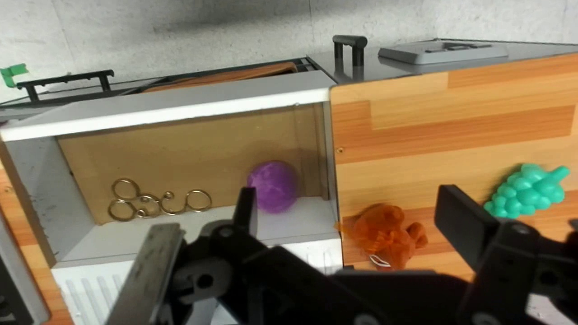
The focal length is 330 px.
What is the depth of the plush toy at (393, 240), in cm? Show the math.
Actual span ≈ 6.6 cm
Opposite edges: (361, 211), (411, 257)
Span in the image = √((411 - 361)² + (257 - 211)²) = 68 px
Depth = focal length · actual span / span in the image = 330 · 6.6 / 68 = 32.0 cm
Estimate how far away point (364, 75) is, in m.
0.356
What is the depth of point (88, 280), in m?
0.391
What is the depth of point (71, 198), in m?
0.434
